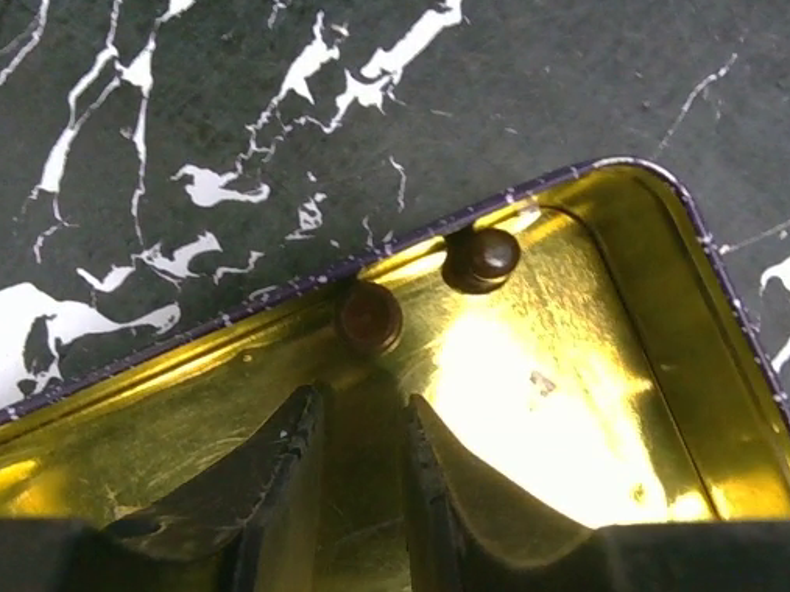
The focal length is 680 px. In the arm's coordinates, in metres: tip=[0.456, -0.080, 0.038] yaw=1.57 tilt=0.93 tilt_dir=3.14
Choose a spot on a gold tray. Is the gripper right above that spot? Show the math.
Gold tray: at (588, 371)
Where the gripper would land: (357, 404)
Error right in the picture ≈ 0.055 m
Error up in the picture ≈ 0.008 m
Picture right, in the arm's axes = (cos(yaw), sin(yaw)) = (cos(1.57), sin(1.57)) = (0.001, 1.000)
Picture up, in the arm's axes = (-sin(yaw), cos(yaw)) = (-1.000, 0.001)
Move = error right × picture right + error up × picture up = 0.055 × (0.001, 1.000) + 0.008 × (-1.000, 0.001) = (-0.008, 0.055) m
Target = tip + move = (0.456, -0.080) + (-0.008, 0.055) = (0.448, -0.025) m
Distance to move = √((-0.008)² + 0.055²) = 0.056 m
Lined up (within 0.02 m)? 0.056 ≥ 0.02, so no
